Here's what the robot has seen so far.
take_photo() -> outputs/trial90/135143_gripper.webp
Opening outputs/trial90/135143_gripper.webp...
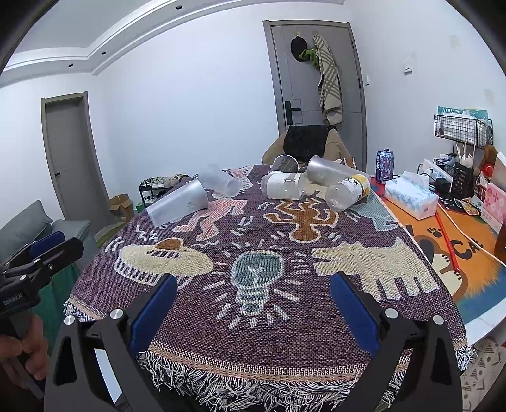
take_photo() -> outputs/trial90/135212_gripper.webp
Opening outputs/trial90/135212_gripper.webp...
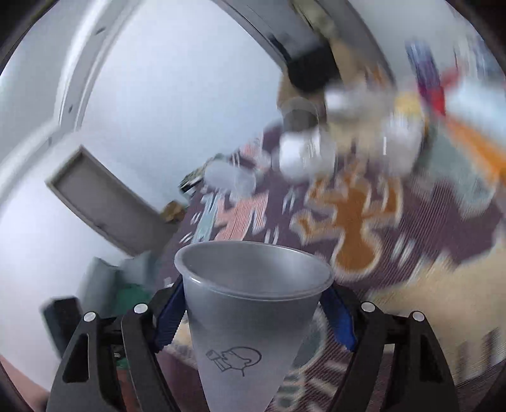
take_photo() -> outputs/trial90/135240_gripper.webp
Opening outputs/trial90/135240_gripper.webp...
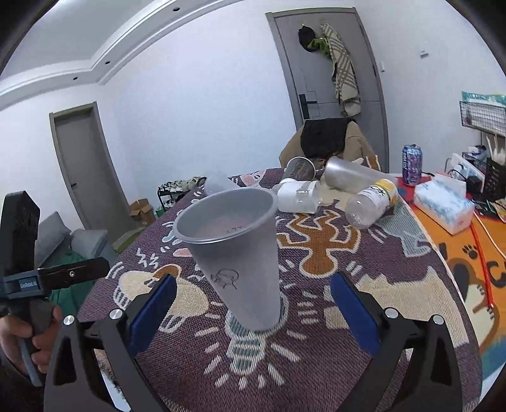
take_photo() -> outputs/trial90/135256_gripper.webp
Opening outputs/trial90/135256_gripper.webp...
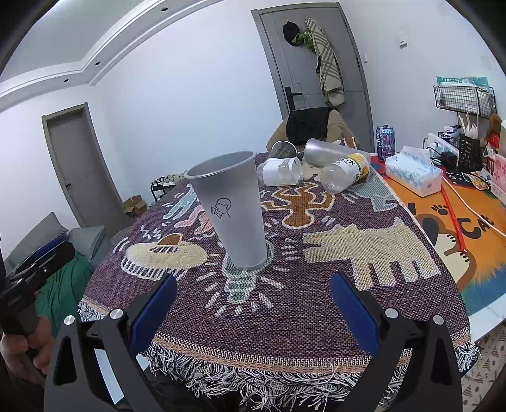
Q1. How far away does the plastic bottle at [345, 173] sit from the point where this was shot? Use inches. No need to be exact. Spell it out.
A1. Fourteen inches

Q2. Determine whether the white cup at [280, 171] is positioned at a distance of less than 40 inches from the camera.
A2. Yes

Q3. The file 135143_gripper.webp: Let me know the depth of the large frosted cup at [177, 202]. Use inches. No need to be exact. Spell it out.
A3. Eighteen inches

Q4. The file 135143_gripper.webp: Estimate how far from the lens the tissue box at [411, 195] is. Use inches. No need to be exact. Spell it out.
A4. Thirteen inches

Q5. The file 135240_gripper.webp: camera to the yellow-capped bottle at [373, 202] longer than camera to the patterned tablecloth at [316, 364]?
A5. Yes

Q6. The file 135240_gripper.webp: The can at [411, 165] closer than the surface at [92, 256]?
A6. Yes

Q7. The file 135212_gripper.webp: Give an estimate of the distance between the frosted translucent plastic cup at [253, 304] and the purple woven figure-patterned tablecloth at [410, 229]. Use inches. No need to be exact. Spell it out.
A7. Seven inches

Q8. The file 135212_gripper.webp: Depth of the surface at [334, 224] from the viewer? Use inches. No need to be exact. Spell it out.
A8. Nine inches

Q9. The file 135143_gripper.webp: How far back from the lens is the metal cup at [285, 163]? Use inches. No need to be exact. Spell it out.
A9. Twenty-three inches

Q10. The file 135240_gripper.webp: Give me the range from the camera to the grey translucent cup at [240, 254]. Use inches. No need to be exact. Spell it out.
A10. Five inches

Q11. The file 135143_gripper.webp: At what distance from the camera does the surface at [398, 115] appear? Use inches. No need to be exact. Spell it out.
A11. Thirty-seven inches

